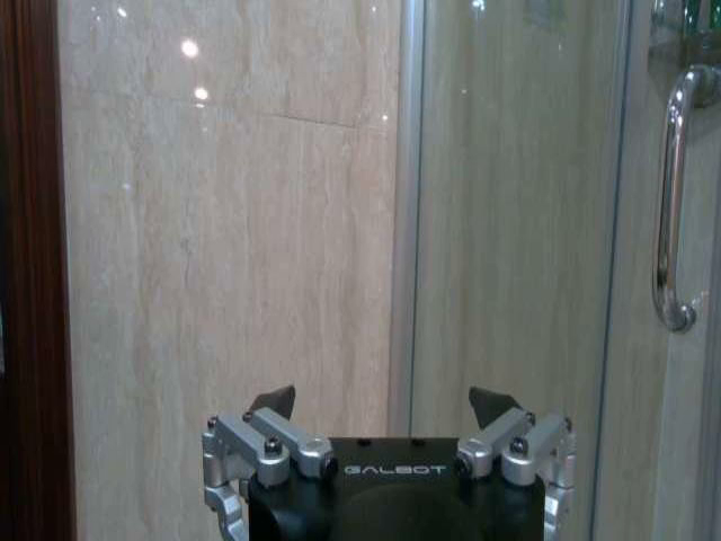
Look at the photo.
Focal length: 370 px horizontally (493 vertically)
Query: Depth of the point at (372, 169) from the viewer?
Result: Around 643 millimeters.
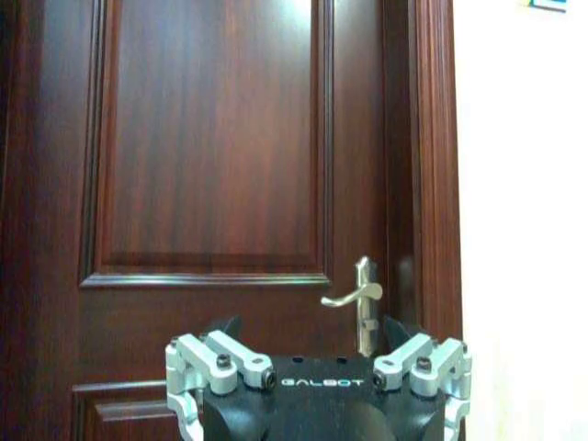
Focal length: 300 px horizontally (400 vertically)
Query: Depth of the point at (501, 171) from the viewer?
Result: Around 537 millimeters.
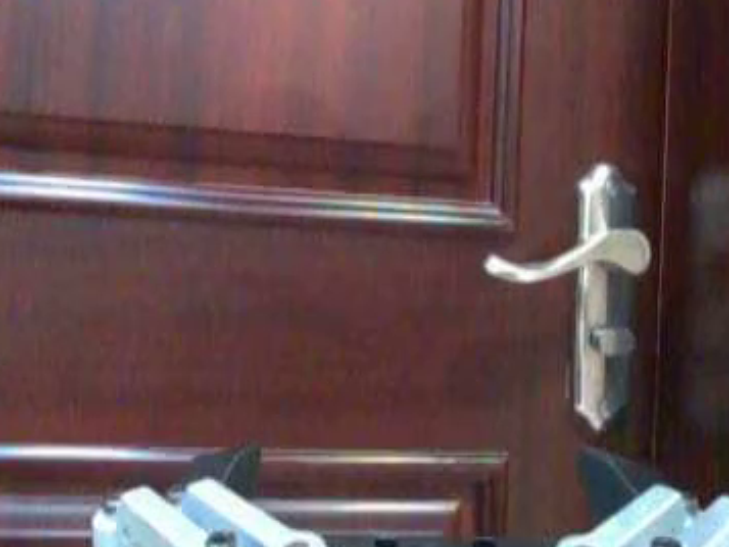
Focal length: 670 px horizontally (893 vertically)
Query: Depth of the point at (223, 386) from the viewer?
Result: Around 445 millimeters.
